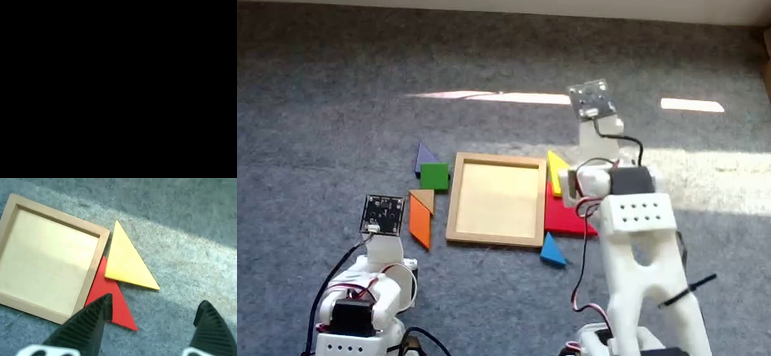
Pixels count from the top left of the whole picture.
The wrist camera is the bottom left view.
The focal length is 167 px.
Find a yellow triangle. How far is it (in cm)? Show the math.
Position in the image: (126, 261)
Opposite edges: (105, 275), (138, 254)
Size in the image = √((138 - 105)² + (275 - 254)²) = 39 px
Actual size ≈ 4.7 cm
Distance = focal length × actual size / size in the image = 167 × 4.7 / 39 = 20.1 cm
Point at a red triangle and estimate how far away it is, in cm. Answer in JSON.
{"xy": [120, 308], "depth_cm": 19.4}
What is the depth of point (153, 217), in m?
0.210
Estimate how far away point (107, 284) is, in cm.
19.4
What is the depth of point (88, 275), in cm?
19.3
